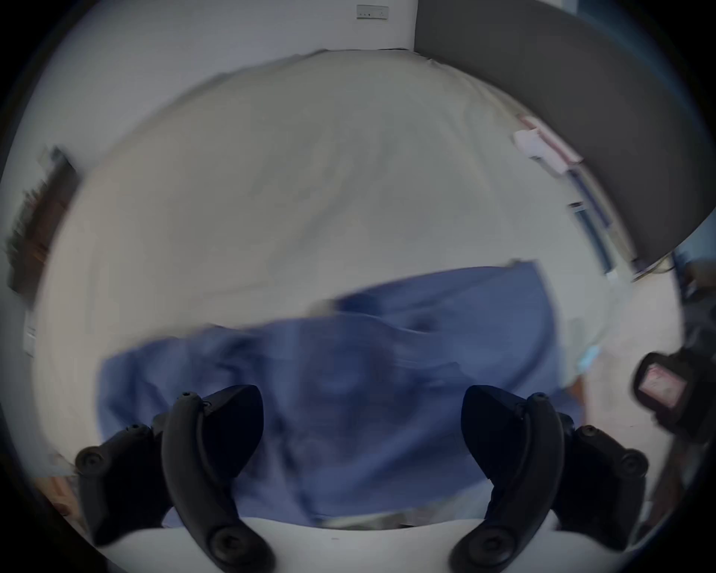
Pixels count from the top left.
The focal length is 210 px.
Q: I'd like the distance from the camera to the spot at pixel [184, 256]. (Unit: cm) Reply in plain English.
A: The z-distance from the camera to the spot at pixel [184, 256] is 13.8 centimetres.
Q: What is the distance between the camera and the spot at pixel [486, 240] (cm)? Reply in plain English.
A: The spot at pixel [486, 240] appears at a camera distance of 19.2 centimetres.
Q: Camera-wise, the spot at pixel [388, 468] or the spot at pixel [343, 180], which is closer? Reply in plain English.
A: Weighing the spot at pixel [388, 468] against the spot at pixel [343, 180] for camera distance, the nearer is the spot at pixel [388, 468].
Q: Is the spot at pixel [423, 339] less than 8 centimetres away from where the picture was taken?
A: No.
